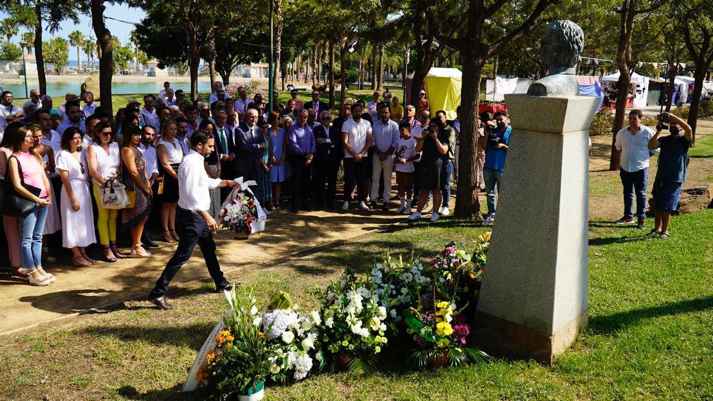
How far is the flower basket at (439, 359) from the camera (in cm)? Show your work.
Endpoints: (427, 358), (449, 358)
True span ≈ 20.2 cm
Span in pixels = 449 − 427 = 22 px
Focal length ≈ 560 px
Depth = focal length × true span / span in pixels = 560 × 20.2 / 22 = 514.2 cm
